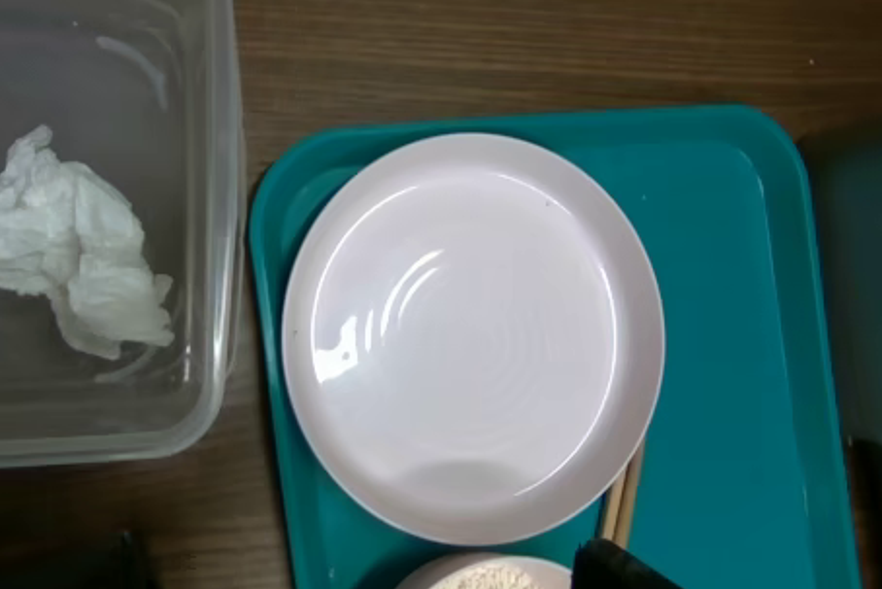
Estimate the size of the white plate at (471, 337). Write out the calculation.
Physical span ≈ 18.5 cm
Edges: (473, 135), (473, 543)
Span in pixels = 543 - 135 = 408 px
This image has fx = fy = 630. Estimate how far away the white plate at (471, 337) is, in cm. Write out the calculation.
Distance from the camera = focal length × physical span / span in pixels = 630 × 18.5 / 408 = 28.6 cm
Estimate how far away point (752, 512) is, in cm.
34.4
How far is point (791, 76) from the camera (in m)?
0.363
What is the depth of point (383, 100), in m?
0.302
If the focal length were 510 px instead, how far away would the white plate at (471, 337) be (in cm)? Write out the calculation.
Distance from the camera = focal length × physical span / span in pixels = 510 × 18.5 / 408 = 23.1 cm
